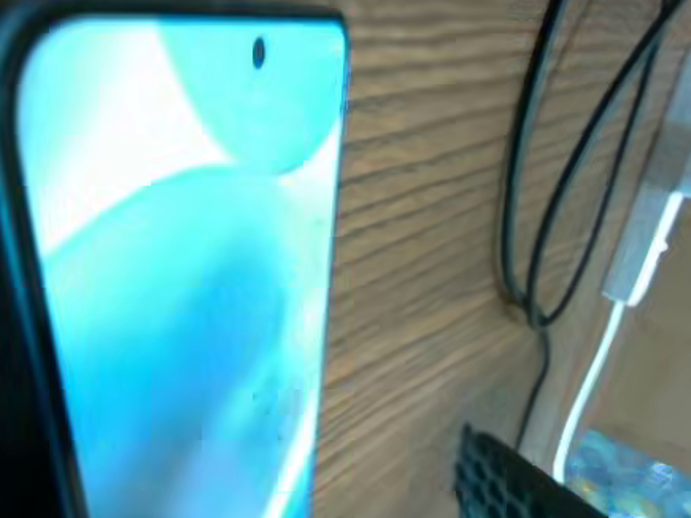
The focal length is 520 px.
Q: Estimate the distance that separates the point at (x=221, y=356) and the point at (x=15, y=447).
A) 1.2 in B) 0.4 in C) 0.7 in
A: A) 1.2 in
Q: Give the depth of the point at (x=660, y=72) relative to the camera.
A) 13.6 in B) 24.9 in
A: A) 13.6 in
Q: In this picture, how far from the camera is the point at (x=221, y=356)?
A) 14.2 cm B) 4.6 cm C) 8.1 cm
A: C) 8.1 cm
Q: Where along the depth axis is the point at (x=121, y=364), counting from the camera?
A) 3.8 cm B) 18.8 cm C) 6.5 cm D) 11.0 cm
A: C) 6.5 cm
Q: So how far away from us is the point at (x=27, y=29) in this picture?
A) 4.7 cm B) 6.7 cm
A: A) 4.7 cm
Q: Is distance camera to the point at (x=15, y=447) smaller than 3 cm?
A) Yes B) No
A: B) No
